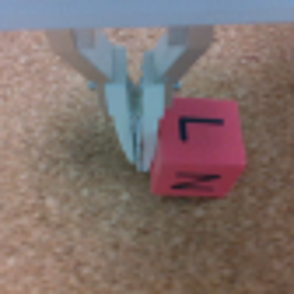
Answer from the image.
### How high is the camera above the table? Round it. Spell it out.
Seven inches.

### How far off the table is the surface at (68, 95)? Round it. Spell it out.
Zero inches.

